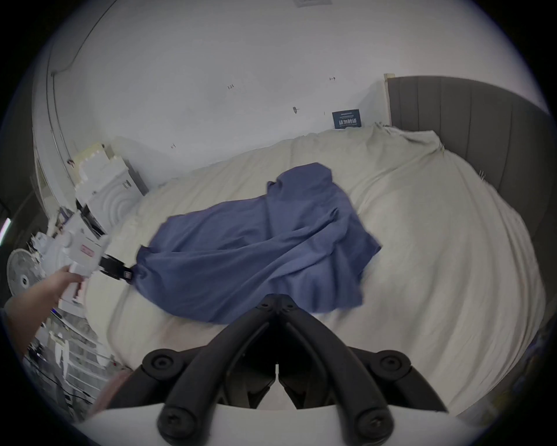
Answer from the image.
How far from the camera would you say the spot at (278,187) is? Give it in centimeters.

That's 40.0 cm.

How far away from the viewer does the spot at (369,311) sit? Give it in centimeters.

Around 17.9 cm.

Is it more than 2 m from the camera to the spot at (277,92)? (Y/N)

N

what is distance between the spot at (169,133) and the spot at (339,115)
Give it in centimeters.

Around 124.7 cm.

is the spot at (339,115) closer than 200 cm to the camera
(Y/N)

Y

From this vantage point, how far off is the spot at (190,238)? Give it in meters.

0.408 m from the camera.

